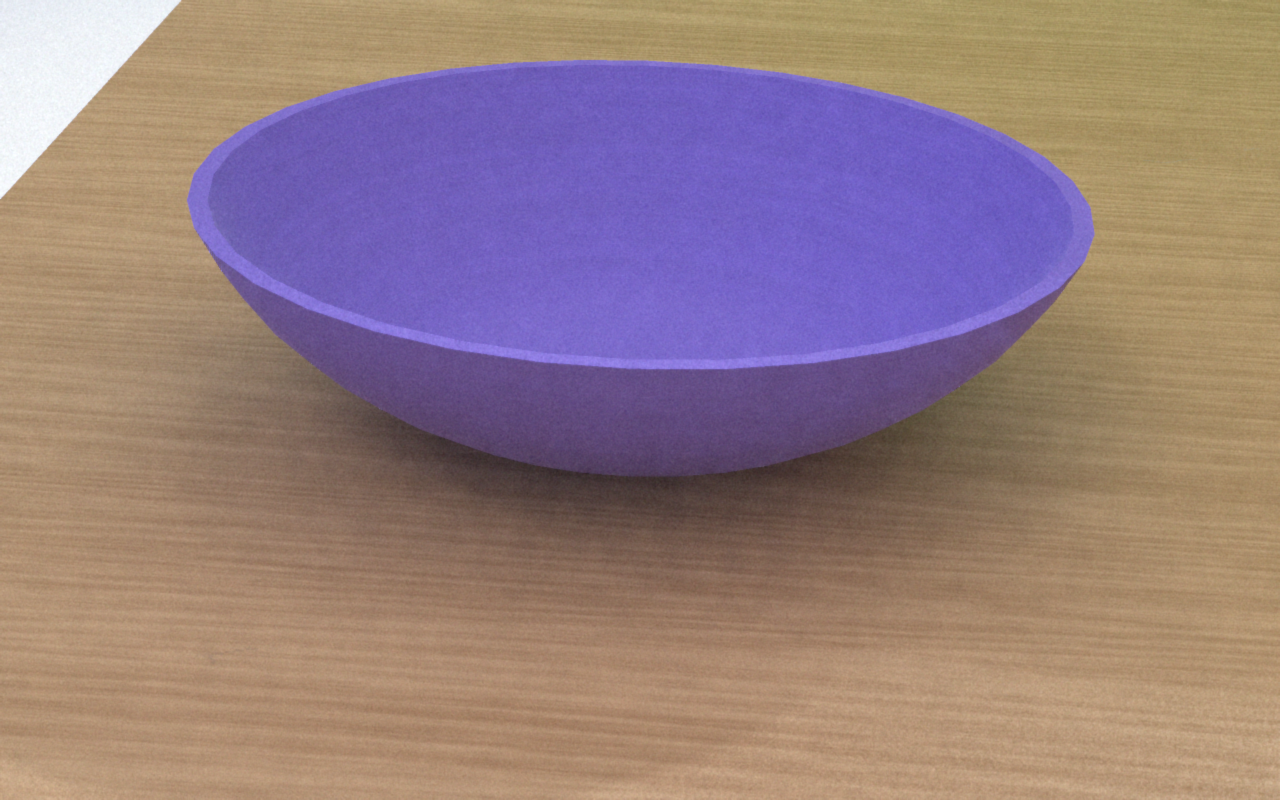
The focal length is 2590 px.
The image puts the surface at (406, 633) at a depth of 13 in.
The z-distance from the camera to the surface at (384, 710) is 12 in.
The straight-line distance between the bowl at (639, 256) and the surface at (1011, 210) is 3 in.
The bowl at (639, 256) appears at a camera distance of 17 in.
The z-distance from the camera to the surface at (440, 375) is 13 in.
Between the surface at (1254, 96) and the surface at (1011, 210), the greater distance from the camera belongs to the surface at (1254, 96).
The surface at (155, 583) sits 14 in from the camera.
